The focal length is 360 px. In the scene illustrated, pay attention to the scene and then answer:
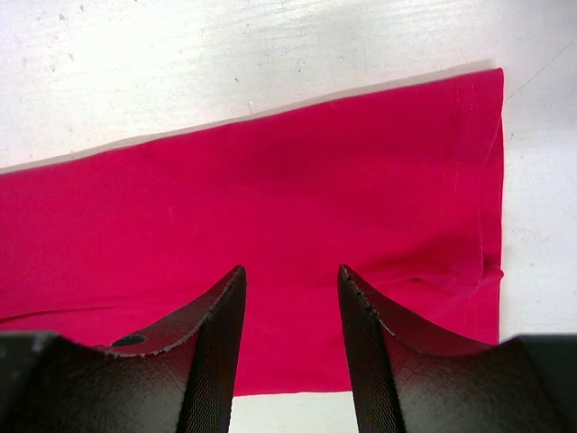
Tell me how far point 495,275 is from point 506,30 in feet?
0.460

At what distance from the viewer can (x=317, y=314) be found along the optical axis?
264 mm

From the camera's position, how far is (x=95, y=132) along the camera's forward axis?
216 mm

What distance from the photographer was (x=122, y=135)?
0.215m

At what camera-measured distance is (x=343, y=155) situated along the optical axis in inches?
8.16

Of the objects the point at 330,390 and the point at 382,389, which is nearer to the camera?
the point at 382,389

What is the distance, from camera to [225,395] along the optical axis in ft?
0.341

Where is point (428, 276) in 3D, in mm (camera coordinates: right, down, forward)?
(85, 35, 227)

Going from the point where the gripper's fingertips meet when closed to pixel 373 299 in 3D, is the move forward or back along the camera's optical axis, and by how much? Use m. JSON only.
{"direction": "back", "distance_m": 0.044}

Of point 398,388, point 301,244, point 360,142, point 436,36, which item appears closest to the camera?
point 398,388

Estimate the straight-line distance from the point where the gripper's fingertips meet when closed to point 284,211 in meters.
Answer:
0.082

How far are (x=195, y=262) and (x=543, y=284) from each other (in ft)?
0.782

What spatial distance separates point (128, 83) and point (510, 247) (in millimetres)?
253

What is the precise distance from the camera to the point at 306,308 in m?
0.263

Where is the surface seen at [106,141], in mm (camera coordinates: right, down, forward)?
(-117, -50, 218)

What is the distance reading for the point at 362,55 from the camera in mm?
183

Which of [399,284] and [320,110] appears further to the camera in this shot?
[399,284]

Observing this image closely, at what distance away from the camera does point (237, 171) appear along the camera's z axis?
0.218 meters

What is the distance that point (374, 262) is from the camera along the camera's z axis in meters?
0.237

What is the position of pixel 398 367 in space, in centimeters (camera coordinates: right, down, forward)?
(1.9, 2.7, 6.5)

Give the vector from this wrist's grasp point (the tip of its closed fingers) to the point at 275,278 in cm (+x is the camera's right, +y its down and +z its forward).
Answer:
(-1.3, 2.2, 10.3)

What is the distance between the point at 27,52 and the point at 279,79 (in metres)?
0.143

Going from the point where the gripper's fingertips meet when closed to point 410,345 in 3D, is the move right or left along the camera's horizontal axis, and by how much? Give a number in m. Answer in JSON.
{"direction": "right", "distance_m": 0.024}

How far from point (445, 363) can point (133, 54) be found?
214 millimetres

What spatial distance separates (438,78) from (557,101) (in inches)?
2.51

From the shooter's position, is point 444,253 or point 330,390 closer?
point 444,253

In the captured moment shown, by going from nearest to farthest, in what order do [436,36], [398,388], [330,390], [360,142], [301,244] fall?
[398,388] → [436,36] → [360,142] → [301,244] → [330,390]
